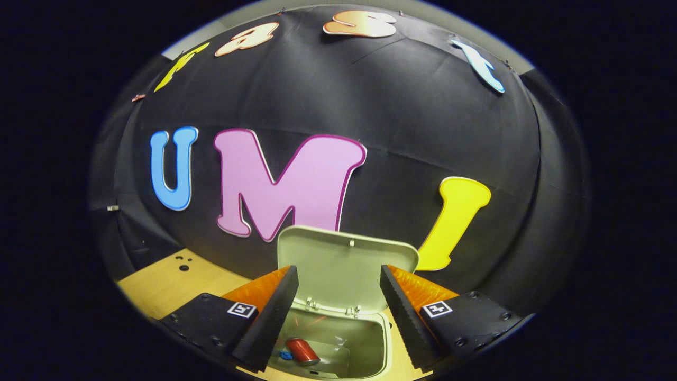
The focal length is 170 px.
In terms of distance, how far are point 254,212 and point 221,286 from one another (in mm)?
467

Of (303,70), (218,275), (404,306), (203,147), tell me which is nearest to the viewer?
(404,306)

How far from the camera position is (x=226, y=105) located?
0.28 metres

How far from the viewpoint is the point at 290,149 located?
12.23 inches

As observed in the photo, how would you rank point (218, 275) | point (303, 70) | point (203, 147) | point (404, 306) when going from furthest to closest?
1. point (218, 275)
2. point (203, 147)
3. point (303, 70)
4. point (404, 306)

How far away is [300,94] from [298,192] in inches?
8.97

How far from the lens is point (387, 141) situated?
292mm

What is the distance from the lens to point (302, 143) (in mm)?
305

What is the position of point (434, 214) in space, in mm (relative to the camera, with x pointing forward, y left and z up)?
(324, -204, -46)

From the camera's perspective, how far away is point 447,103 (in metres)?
0.25

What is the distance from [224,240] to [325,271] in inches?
15.67

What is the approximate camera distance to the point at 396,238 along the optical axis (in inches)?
13.93

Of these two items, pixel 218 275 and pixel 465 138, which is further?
pixel 218 275

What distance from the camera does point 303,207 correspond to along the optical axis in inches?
13.52

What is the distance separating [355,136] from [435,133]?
0.527ft

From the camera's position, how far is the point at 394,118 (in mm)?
277

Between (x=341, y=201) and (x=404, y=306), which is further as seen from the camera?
(x=341, y=201)

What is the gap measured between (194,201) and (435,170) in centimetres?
62.7

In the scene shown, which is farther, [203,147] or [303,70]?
[203,147]

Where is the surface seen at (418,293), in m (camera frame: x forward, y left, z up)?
(0.086, -0.052, -0.073)

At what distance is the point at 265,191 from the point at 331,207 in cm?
14.6

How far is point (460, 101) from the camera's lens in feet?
0.80

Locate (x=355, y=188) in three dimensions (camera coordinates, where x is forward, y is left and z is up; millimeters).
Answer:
(325, -30, 15)
